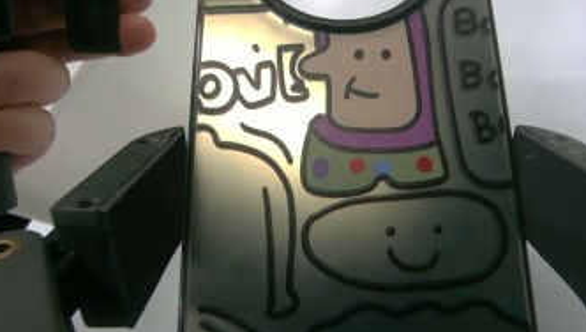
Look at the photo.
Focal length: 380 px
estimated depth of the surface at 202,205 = 3.4 inches
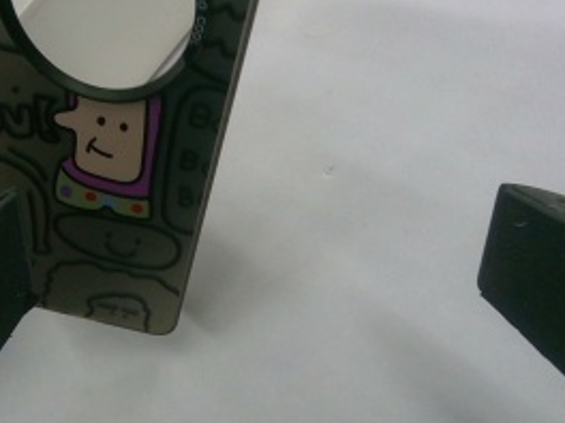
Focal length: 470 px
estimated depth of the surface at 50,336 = 9.6 inches
